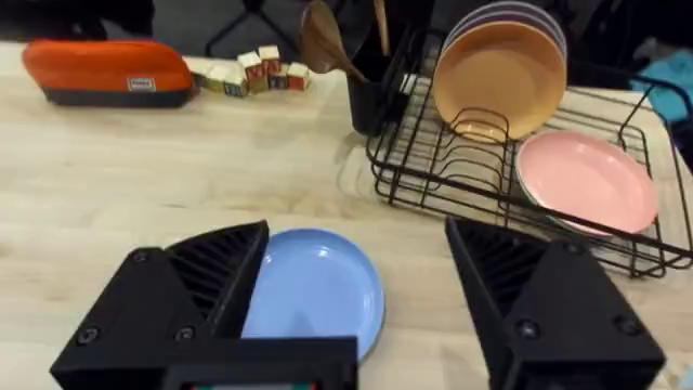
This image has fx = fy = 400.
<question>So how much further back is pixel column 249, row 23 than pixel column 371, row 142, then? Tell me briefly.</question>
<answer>155.2 cm, approximately.</answer>
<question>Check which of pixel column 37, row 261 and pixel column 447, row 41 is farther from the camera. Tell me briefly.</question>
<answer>Pixel column 447, row 41, by depth.</answer>
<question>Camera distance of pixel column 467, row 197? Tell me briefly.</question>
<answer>55.1 cm, roughly.</answer>
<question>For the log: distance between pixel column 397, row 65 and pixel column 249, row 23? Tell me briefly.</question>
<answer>~186.9 cm</answer>
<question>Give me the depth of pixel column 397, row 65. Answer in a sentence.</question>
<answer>That's 55.4 cm.</answer>
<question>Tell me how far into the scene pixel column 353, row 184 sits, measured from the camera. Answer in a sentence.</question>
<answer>It's 55.5 cm away.</answer>
